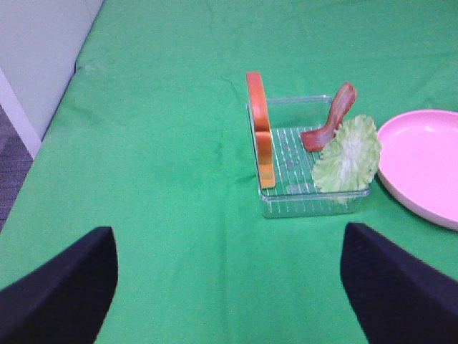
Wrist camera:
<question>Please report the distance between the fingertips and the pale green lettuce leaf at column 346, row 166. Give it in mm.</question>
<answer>Roughly 384 millimetres</answer>
